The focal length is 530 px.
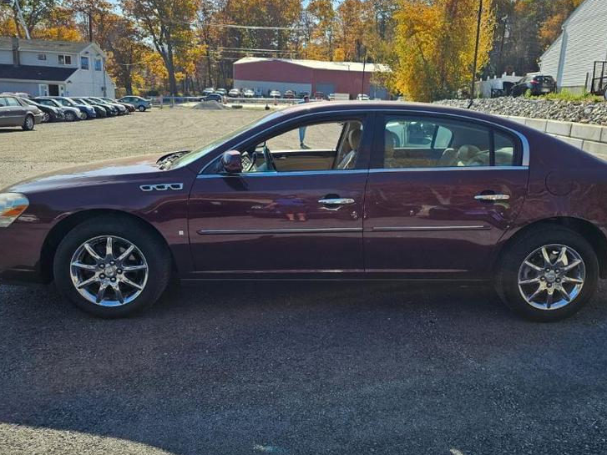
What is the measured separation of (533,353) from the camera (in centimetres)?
346

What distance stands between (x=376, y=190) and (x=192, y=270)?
4.84 feet

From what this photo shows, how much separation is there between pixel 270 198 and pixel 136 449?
183cm

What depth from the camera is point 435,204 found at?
3.75 m

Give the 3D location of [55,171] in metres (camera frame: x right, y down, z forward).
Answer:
(-2.10, -0.48, 4.57)

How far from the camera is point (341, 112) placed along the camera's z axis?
3965 millimetres

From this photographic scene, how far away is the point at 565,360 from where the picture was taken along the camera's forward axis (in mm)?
3377

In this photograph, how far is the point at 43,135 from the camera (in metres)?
20.8

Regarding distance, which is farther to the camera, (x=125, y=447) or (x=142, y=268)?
(x=142, y=268)

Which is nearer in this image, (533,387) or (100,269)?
(533,387)

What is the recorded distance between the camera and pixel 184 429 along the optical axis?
107 inches

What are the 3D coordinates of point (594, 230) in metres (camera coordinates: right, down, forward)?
(2.20, 0.02, 3.87)

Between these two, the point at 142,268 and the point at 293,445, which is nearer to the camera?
the point at 293,445

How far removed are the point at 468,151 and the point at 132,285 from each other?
8.85 ft

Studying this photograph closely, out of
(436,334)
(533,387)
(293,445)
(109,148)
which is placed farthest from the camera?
(109,148)

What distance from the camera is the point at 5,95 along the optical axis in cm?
2329

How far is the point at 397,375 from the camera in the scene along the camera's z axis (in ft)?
10.5

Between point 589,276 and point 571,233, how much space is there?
1.19 feet

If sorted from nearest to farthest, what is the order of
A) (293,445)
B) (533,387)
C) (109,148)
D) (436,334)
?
(293,445), (533,387), (436,334), (109,148)

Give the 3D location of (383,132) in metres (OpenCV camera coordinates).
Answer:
(0.59, -0.70, 3.85)

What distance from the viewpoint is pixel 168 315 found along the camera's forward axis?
13.3 feet

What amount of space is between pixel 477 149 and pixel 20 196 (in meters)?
3.39

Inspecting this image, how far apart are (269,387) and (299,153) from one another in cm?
219
